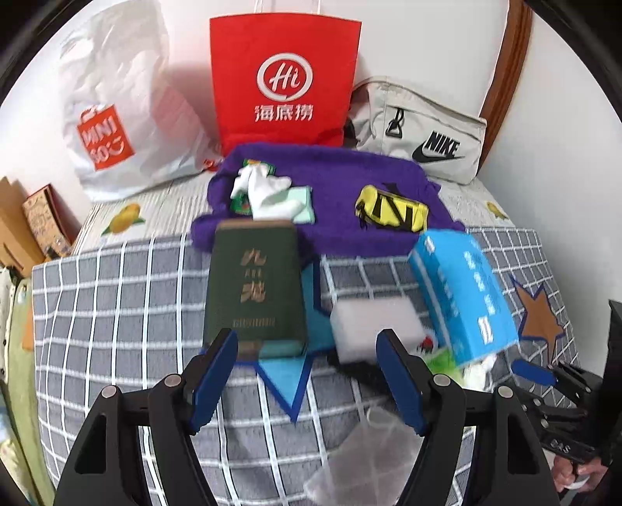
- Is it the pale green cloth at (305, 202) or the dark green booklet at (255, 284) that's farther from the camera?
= pale green cloth
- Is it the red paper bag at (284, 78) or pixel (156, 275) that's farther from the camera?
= red paper bag at (284, 78)
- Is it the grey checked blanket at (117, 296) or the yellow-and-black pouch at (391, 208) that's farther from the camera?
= yellow-and-black pouch
